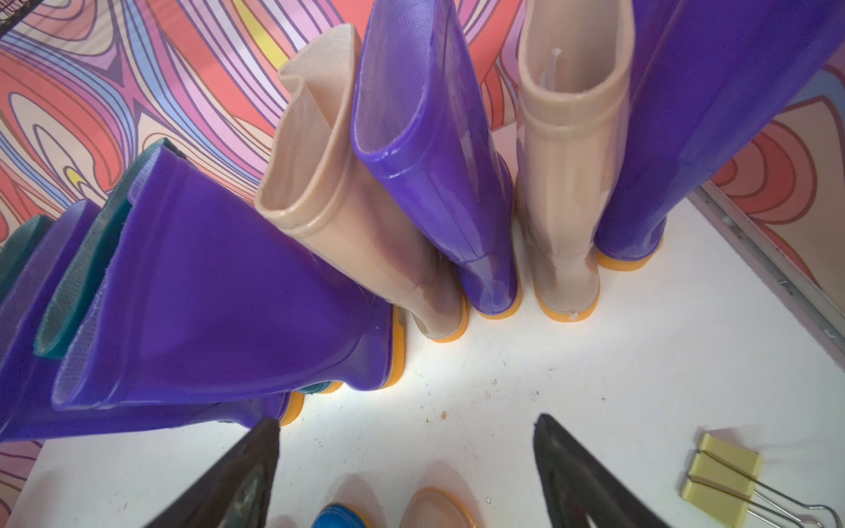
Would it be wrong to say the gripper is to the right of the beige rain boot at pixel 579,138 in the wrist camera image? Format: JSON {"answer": "yes"}
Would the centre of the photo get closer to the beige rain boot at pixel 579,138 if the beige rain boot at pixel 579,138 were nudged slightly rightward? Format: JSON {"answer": "no"}
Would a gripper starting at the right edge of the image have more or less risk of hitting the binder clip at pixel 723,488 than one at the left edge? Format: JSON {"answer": "more"}
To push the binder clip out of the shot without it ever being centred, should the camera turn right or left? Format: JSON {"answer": "left"}
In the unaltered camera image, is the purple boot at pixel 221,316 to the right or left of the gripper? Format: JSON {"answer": "left"}
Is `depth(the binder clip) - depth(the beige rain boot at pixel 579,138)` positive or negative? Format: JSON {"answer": "positive"}
